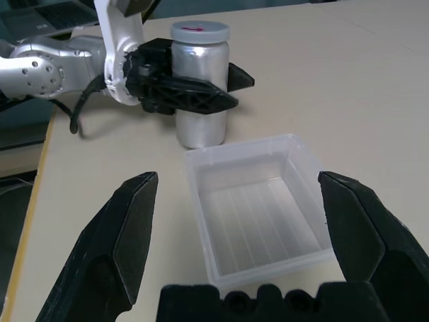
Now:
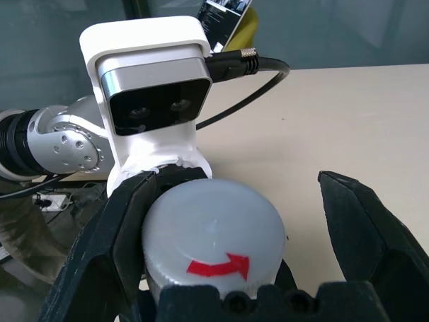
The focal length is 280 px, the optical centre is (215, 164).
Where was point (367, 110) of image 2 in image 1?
[261, 39]
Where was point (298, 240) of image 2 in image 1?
[228, 116]
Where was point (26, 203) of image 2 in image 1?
out of view
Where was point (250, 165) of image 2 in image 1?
hidden
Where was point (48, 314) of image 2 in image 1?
on the gripper
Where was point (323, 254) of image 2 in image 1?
[249, 119]
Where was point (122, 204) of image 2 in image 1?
on the gripper
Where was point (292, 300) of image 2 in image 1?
on the gripper
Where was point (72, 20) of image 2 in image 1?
out of view
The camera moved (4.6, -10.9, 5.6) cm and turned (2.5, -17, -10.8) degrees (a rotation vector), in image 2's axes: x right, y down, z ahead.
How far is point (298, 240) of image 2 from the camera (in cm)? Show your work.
Match in image 1: (228, 116)
Lens distortion: small
Without the rotation = (228, 116) rotated by (-2.5, 17, 10.8) degrees = (323, 137)
Disparity in y = 137 - 240 = -103 px
Pixels from centre = 137 - 164 = -27 px
Depth = (focal length · move down - pixels from centre · move ahead) / disparity = (280 · (-10.9) - (-27) · 5.6) / (-103) = (-3052 - (-151.2)) / (-103) = -2900.8 / (-103) = 28.2 cm
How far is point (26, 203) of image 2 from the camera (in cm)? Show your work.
Match in image 1: out of view, so can't triangulate
Depth by eye ≈ 80.1 cm
